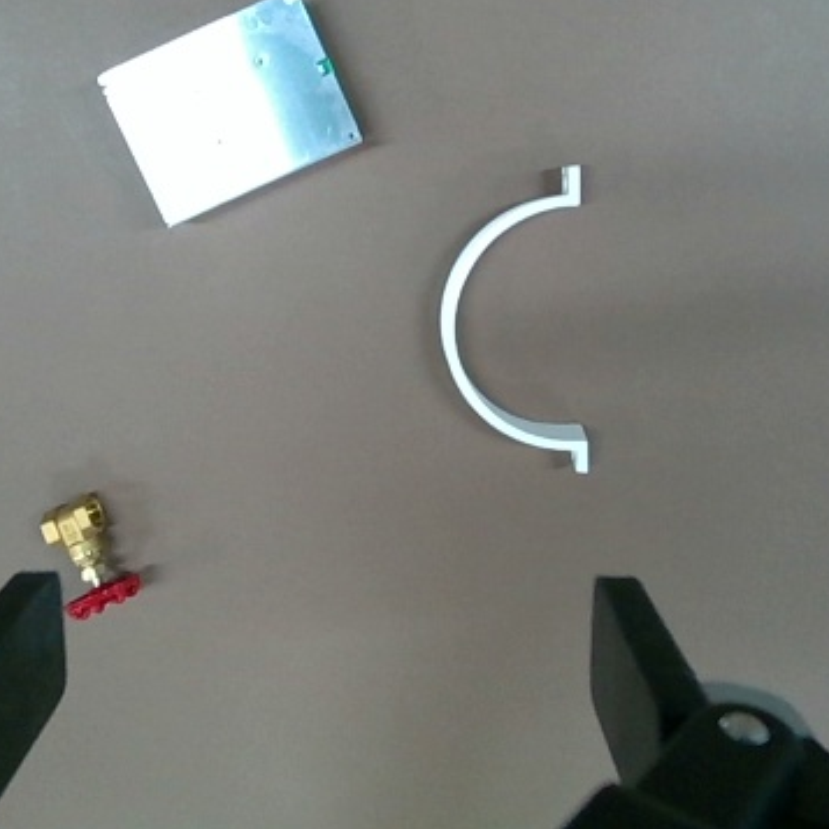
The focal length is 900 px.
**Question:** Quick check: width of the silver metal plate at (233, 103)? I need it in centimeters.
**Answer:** Roughly 12.9 centimeters.

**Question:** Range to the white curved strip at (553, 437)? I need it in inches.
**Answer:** Roughly 23.1 inches.

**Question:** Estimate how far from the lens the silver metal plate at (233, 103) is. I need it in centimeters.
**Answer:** Roughly 53.6 centimeters.

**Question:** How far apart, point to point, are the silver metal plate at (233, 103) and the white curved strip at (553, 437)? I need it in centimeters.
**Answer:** Roughly 29.3 centimeters.

